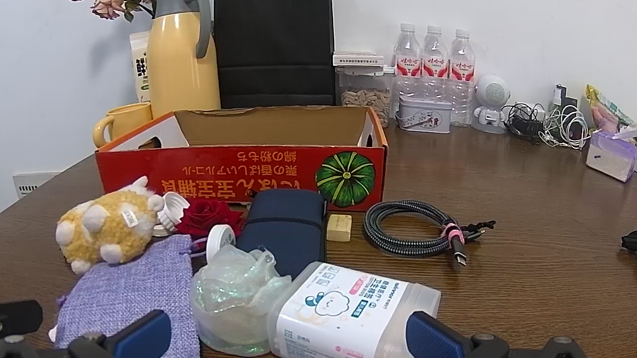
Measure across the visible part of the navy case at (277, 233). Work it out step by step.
Physical size ≈ 6.7 cm
Opposite edges: (241, 233), (324, 233)
Size in the image = 324 − 241 = 83 px
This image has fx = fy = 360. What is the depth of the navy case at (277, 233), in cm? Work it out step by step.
Distance = focal length × physical size ÷ size in the image = 360 × 6.7 ÷ 83 = 29.1 cm
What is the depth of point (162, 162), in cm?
37.1
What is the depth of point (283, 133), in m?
0.569
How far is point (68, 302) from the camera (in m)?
0.215
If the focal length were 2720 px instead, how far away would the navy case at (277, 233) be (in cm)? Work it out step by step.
Distance = focal length × physical size ÷ size in the image = 2720 × 6.7 ÷ 83 = 219.6 cm
